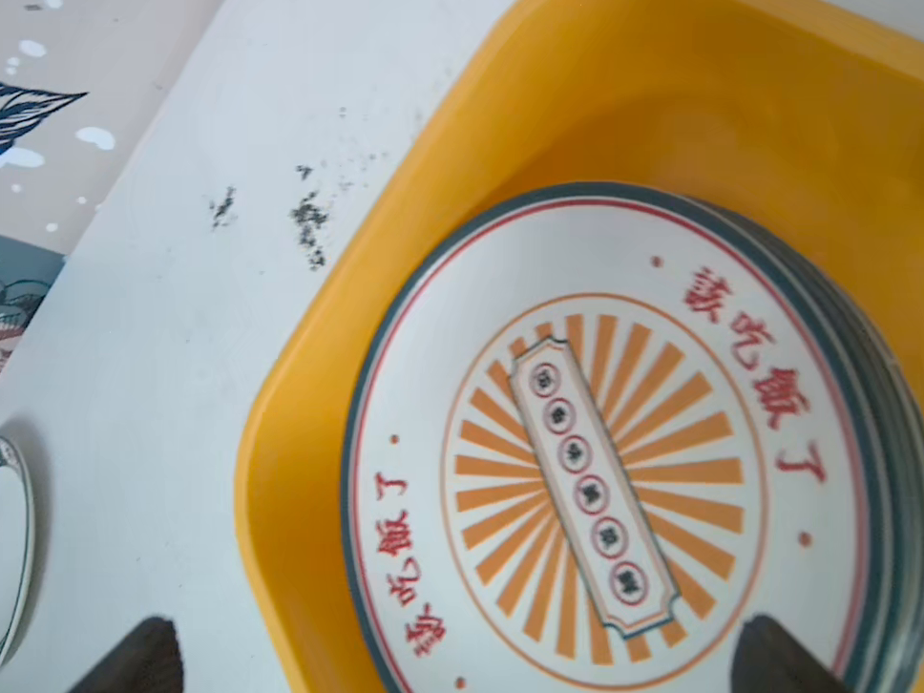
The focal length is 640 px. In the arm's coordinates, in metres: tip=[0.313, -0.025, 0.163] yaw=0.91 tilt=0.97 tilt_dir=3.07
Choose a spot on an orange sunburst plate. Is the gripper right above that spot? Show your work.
Orange sunburst plate: at (605, 502)
Where the gripper would land: (700, 569)
Gap right in the image ≈ -0.028 m
Gap up in the image ≈ 0.016 m
Image right, in the arm's axes = (cos(yaw), sin(yaw)) = (cos(0.91), sin(0.91)) = (0.614, 0.790)
Image up, in the arm's axes = (-sin(yaw), cos(yaw)) = (-0.790, 0.614)
Move = gap right × image right + gap up × image up = -0.028 × (0.614, 0.790) + 0.016 × (-0.790, 0.614) = (-0.030, -0.012) m
Goal = tip + move = (0.313, -0.025) + (-0.030, -0.012) = (0.283, -0.037) m
Length of the move = √((-0.030)² + (-0.012)²) = 0.032 m
Lined up (within 0.02 m)? 0.032 ≥ 0.02, so no
